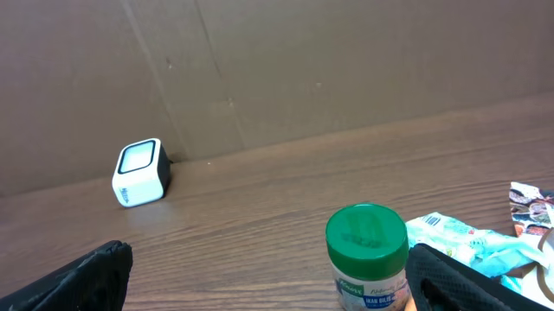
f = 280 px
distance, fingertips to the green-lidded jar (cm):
15.4
